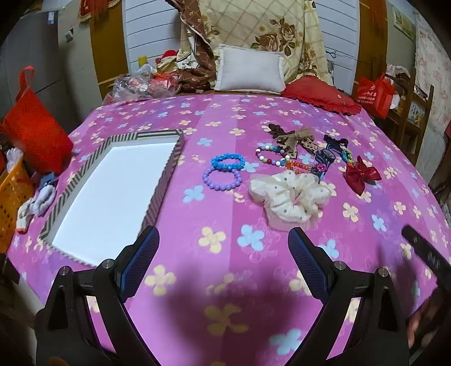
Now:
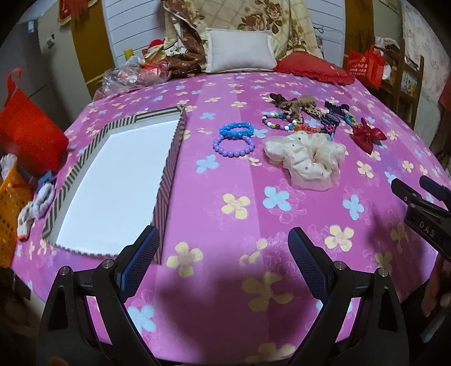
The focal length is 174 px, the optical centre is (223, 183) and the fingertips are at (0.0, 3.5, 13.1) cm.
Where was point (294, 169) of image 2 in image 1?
[272, 211]
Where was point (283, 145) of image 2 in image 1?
[266, 186]
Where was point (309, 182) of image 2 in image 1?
[287, 224]
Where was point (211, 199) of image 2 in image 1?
[191, 230]
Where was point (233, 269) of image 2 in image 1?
[200, 295]
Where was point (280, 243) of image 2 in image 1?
[245, 280]
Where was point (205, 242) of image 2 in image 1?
[179, 268]
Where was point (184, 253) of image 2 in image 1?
[160, 275]
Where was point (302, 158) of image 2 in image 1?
[283, 202]
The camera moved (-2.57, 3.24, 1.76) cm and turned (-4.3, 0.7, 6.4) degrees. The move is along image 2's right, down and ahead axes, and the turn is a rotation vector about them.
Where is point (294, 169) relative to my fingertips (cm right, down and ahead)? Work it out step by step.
In image 1: (272, 211)
Lens distortion: too large to triangulate
Estimated depth ≈ 21.3 cm
Right of the camera ≈ 9.3 cm
Down from the camera ≈ -1.9 cm
From the fingertips = (right, down, depth) - fingertips = (9.3, -1.9, 21.3) - (0.0, 3.5, 13.1) = (9.3, -5.4, 8.2) cm
Between the fingers? no
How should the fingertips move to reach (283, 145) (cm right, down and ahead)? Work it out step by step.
In image 1: (266, 186)
Lens distortion: too large to triangulate
Estimated depth ≈ 22.7 cm
Right of the camera ≈ 8.4 cm
Down from the camera ≈ -5.4 cm
From the fingertips = (right, down, depth) - fingertips = (8.4, -5.4, 22.7) - (0.0, 3.5, 13.1) = (8.4, -8.9, 9.6) cm
Between the fingers? no
